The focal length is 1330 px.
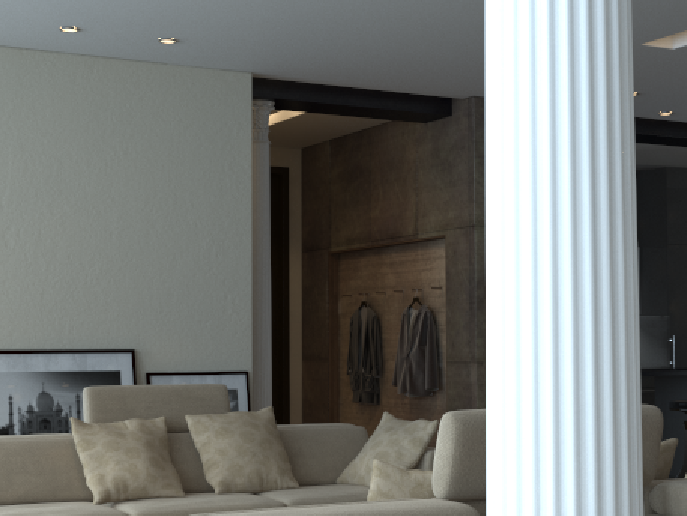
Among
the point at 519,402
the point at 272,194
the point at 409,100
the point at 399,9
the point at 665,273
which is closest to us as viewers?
the point at 519,402

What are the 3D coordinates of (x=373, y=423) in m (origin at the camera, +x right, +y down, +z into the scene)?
(0.26, 1.41, 11.31)

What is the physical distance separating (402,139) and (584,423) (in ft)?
31.0

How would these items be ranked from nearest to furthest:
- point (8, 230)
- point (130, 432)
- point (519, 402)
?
point (519, 402)
point (130, 432)
point (8, 230)

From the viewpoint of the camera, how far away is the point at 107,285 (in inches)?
335

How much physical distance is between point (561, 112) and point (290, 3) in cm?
598

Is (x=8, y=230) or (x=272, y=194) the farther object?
(x=272, y=194)

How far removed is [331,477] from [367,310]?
4142 millimetres

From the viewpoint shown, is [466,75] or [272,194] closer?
[466,75]

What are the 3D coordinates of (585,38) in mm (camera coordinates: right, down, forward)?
(264, -239, 1445)

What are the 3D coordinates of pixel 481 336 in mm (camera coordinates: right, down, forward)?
(1020, 576, 9782)

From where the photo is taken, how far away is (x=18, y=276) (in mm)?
8249

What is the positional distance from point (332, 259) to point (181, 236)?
3.33 meters

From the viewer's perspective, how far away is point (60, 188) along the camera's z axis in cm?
841

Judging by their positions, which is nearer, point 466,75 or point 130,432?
point 130,432

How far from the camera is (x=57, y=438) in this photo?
22.2 ft

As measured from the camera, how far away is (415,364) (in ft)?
34.3

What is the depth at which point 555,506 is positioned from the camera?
1408mm

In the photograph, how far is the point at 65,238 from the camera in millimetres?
8401

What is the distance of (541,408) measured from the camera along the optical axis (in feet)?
4.67

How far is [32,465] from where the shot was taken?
6.58 metres

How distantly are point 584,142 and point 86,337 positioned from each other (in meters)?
7.25

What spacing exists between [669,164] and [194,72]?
21.0 ft
